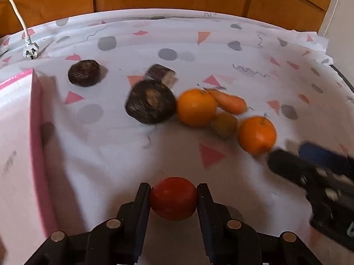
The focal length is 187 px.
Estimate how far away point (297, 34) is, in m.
0.412
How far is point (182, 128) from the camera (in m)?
0.187
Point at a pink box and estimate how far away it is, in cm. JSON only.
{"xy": [35, 115], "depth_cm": 14.6}
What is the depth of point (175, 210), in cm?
10.3
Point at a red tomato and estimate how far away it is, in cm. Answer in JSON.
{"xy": [173, 200], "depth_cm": 10.3}
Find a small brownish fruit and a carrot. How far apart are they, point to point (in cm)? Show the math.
Small brownish fruit: pixel (223, 125), depth ~ 17.5 cm
Carrot: pixel (231, 101), depth ~ 19.5 cm
Gap in the image plane ~ 3.1 cm
Depth gap = 19.5 - 17.5 = 2.0 cm
Straight-line distance = sqrt(gap in the image plane**2 + depth gap**2) = sqrt(3.1**2 + 2.0**2) = 3.7 cm
